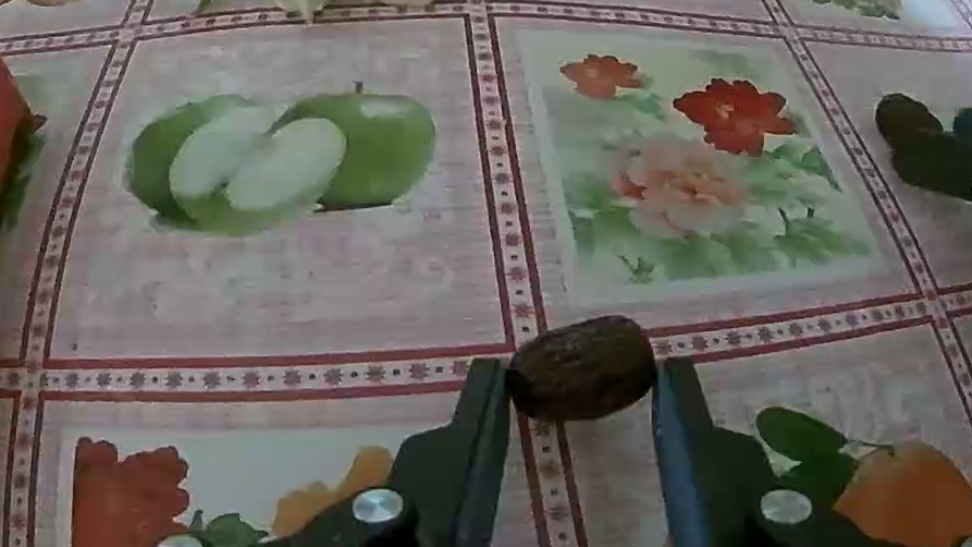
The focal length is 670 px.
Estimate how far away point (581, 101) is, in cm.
19.7
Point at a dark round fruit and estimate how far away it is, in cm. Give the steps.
Position in the image: (597, 366)
Endpoints: (567, 327), (595, 417)
Apparent size = sqrt((595 - 567)^2 + (417 - 327)^2) = 94 px
Actual size ≈ 1.8 cm
Distance from the camera = focal length * actual size / apparent size = 670 * 1.8 / 94 = 12.8 cm
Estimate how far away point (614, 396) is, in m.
0.12
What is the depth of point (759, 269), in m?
0.17
